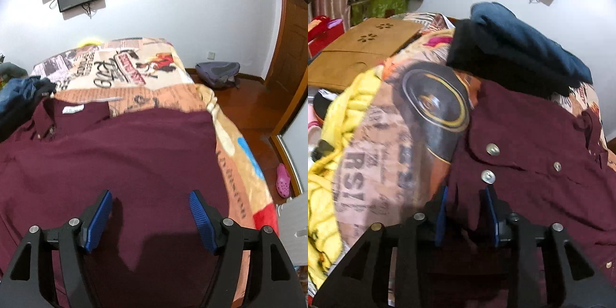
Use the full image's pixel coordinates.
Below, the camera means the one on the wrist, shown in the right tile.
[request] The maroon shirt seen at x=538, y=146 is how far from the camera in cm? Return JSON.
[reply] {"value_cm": 16.3}
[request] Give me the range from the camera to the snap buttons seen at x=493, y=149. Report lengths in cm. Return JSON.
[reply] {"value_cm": 14.4}
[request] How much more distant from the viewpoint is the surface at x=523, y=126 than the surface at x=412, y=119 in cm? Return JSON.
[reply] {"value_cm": 2.3}
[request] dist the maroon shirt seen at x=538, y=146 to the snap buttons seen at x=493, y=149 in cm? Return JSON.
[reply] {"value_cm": 6.7}
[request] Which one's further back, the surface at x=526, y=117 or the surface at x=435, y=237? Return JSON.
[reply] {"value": "surface at x=526, y=117"}
